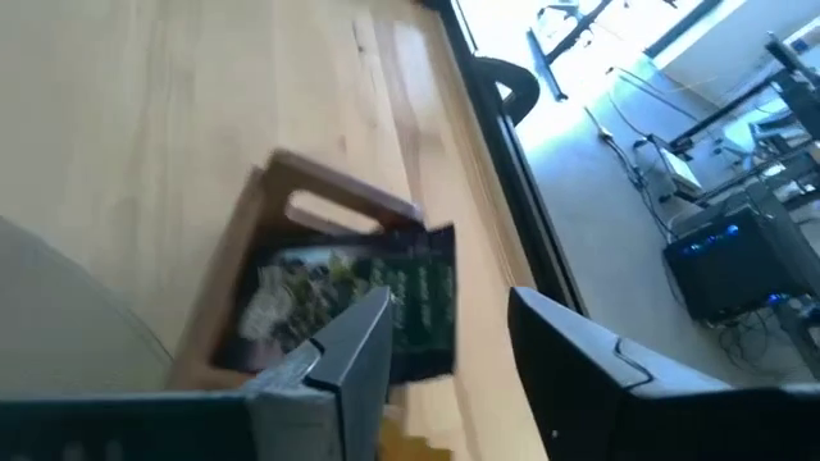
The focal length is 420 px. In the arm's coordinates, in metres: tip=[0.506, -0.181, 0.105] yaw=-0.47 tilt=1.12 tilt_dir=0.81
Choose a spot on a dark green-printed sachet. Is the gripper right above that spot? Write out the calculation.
Dark green-printed sachet: pixel (410, 302)
Spot straight below the gripper: (316, 406)
Error right in the image ≈ 0.011 m
Error up in the image ≈ 0.025 m
Image right, in the arm's axes = (cos(yaw), sin(yaw)) = (cos(-0.47), sin(-0.47)) = (0.892, -0.453)
Image up, in the arm's axes = (-sin(yaw), cos(yaw)) = (0.453, 0.892)
Move = error right × image right + error up × image up = 0.011 × (0.892, -0.453) + 0.025 × (0.453, 0.892) = (0.021, 0.017) m
New position = tip + move = (0.506, -0.181) + (0.021, 0.017) = (0.527, -0.164) m
Length of the move = √(0.021² + 0.017²) = 0.027 m
Lined up (within 0.02 m)? 0.027 ≥ 0.02, so no
